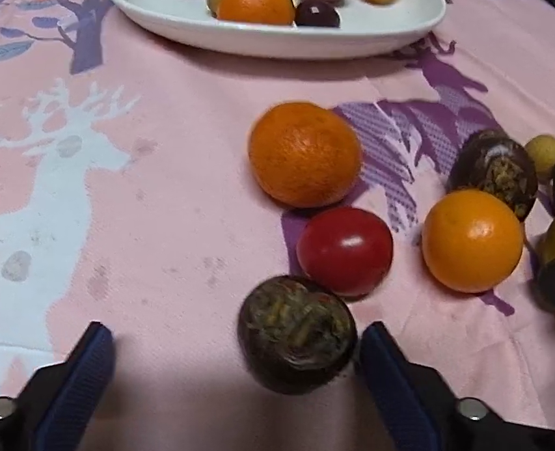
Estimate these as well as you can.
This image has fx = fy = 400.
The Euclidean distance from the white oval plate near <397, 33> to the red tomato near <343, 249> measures 6 inches.
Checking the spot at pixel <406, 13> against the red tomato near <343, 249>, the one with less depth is the red tomato near <343, 249>.
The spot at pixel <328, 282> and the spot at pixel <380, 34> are 6 inches apart.
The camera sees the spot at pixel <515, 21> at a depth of 13 inches.
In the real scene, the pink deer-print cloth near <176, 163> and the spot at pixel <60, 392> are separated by 5 inches, point to point.
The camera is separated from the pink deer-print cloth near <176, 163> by 7 inches.
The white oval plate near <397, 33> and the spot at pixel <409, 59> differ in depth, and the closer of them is the white oval plate near <397, 33>.
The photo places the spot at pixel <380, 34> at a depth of 8 inches.
